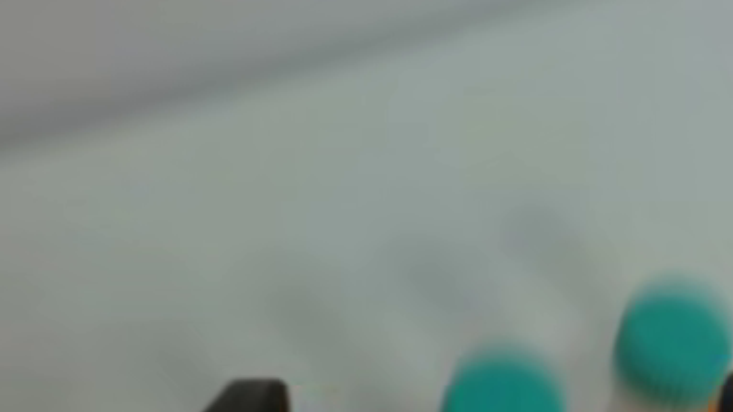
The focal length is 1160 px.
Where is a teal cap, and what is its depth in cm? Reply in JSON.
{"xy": [674, 347], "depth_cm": 21.3}
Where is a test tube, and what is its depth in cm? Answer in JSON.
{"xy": [504, 405], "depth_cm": 20.1}
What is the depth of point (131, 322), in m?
0.36
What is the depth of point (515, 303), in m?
0.39
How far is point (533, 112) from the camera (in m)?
0.45
